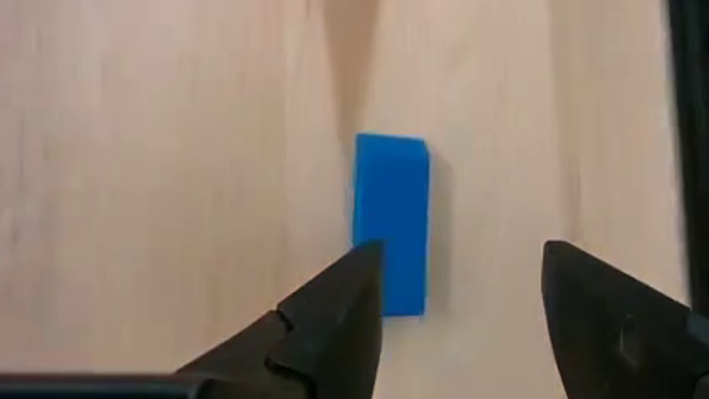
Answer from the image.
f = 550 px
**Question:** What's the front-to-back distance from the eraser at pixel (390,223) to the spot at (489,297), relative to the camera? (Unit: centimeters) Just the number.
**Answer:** 3.6

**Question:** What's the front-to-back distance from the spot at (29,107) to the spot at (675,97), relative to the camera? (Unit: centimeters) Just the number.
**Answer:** 5.8

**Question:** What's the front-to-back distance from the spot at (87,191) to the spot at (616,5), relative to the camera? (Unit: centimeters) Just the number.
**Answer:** 4.9

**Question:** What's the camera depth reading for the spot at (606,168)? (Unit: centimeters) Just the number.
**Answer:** 18.9

